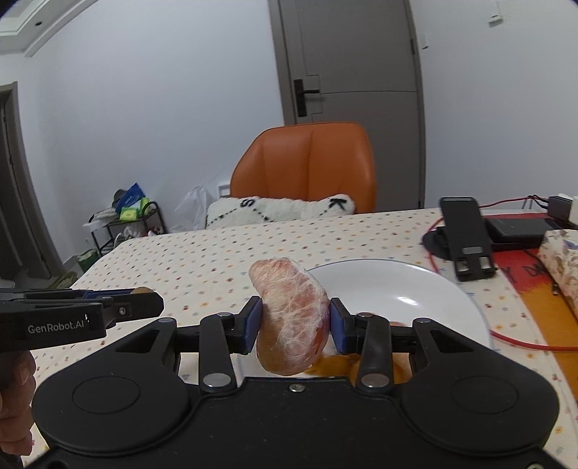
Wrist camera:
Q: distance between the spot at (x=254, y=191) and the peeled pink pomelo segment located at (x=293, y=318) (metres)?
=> Approximately 0.76 metres.
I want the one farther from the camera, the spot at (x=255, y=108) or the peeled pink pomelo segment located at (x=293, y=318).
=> The spot at (x=255, y=108).
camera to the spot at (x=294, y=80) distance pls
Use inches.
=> Approximately 57 inches.
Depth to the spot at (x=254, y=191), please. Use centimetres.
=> Approximately 85 centimetres.
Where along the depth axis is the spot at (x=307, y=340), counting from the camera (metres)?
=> Approximately 0.12 metres.
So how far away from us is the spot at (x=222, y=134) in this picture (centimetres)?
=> Approximately 161 centimetres.
